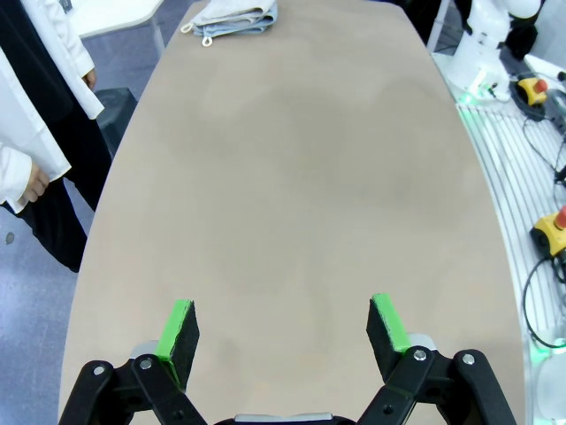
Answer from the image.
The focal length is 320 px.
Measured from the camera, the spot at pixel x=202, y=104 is 0.521 m away.
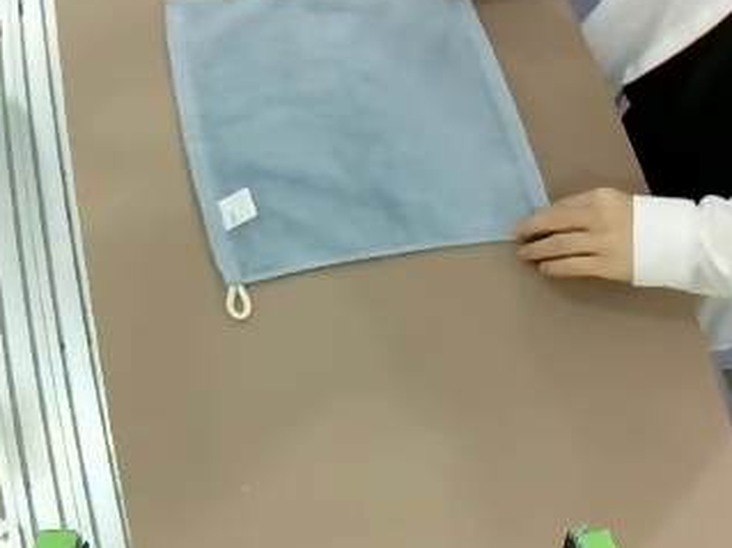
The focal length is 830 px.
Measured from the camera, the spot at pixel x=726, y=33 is 0.773 m away.
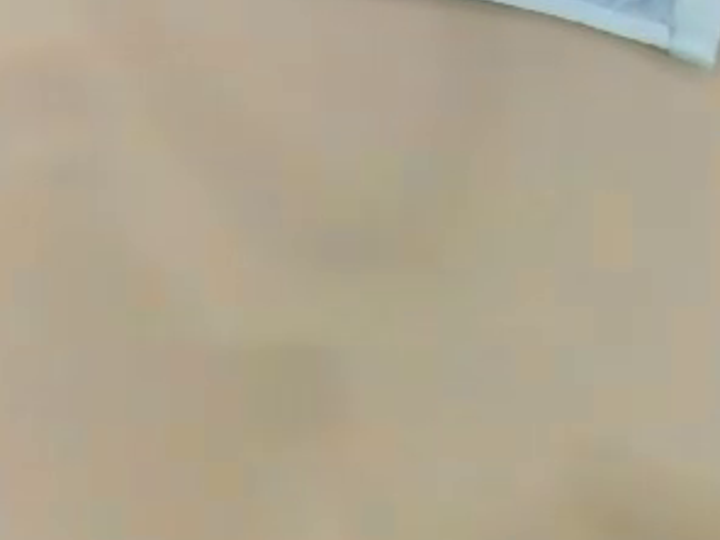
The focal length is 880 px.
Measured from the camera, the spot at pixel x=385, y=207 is 0.287 m away.
